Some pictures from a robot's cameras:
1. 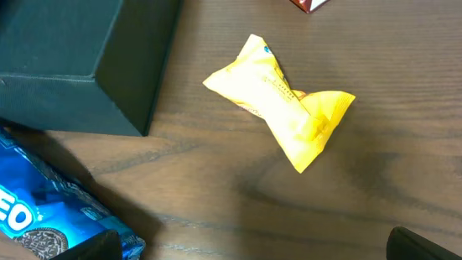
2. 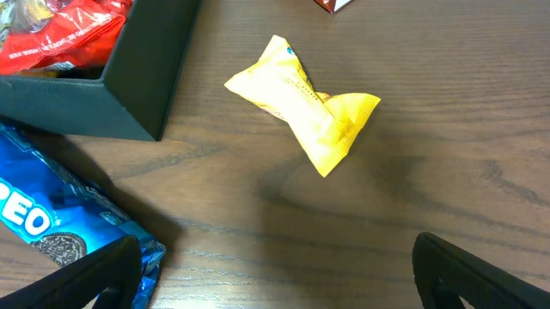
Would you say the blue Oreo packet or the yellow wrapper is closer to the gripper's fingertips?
the yellow wrapper
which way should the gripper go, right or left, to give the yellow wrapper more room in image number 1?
left
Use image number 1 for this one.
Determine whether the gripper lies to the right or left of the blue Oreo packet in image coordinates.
right
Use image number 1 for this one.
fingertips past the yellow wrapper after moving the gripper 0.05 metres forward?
nope
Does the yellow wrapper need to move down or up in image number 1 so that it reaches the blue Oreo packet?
down
